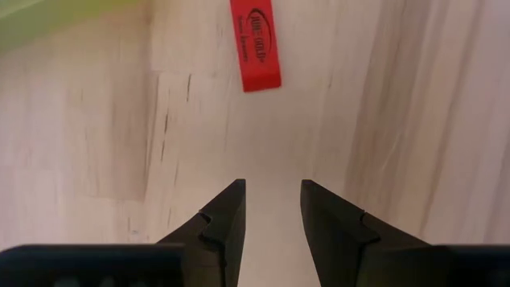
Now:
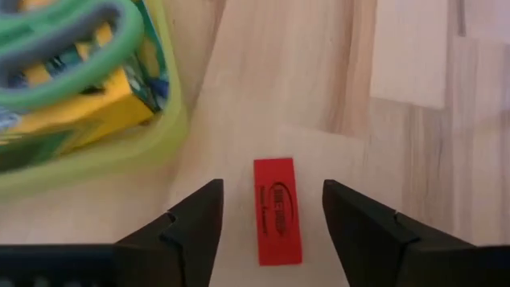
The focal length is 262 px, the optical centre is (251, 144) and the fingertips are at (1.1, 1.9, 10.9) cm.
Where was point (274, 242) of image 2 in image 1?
[255, 69]
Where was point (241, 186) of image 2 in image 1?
[220, 19]
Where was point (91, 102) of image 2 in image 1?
out of view
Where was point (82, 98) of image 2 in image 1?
out of view
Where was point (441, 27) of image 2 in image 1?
out of view
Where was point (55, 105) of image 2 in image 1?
out of view
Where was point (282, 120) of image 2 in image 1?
out of view
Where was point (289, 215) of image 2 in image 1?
[267, 42]
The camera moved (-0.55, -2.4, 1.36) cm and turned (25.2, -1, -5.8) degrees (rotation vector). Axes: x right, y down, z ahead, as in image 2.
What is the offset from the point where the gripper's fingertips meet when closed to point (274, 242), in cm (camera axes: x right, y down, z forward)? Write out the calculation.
Match in image 1: (255, 69)
Lens distortion: small
Without the rotation = (255, 69) rotated by (-25.2, 1, 5.8) degrees = (261, 187)
Parallax in y = 187 − 242 = -55 px
Pixels from centre = 187 − 144 = 43 px
Depth = (focal length × move down − pixels from centre × move ahead) ÷ parallax = (262 × (-2.4) − 43 × 1.36) ÷ (-55) = (-628.8 − 58.48) ÷ (-55) = -687.28 ÷ (-55) = 12.5 cm
Right of the camera = (x − centre x) × depth ÷ focal length = (274 − 251) × 12.5 ÷ 262 = 1.1 cm
Down from the camera = (y − centre y) × depth ÷ focal length = (242 − 144) × 12.5 ÷ 262 = 4.7 cm
Offset = (right, down, depth) − fingertips = (1.1, 4.7, 12.5) − (1.1, 1.9, 10.9) = (0.0, 2.8, 1.6) cm
Is that point where the fingertips would close? no
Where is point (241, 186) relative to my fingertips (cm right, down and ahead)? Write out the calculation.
Match in image 1: (220, 19)
Lens distortion: small
Without the rotation = (220, 19) rotated by (-25.2, 1, 5.8) degrees = (234, 141)
Parallax in y = 141 − 186 = -45 px
Pixels from centre = 141 − 144 = -3 px
Depth = (focal length × move down − pixels from centre × move ahead) ÷ parallax = (262 × (-2.4) − (-3) × 1.36) ÷ (-45) = (-628.8 − (-4.08)) ÷ (-45) = -624.72 ÷ (-45) = 13.9 cm
Right of the camera = (x − centre x) × depth ÷ focal length = (241 − 251) × 13.9 ÷ 262 = -0.5 cm
Down from the camera = (y − centre y) × depth ÷ focal length = (186 − 144) × 13.9 ÷ 262 = 2.2 cm
Offset = (right, down, depth) − fingertips = (-0.5, 2.2, 13.9) − (1.1, 1.9, 10.9) = (-1.6, 0.3, 3.0) cm
Is that point where the fingertips would close? no
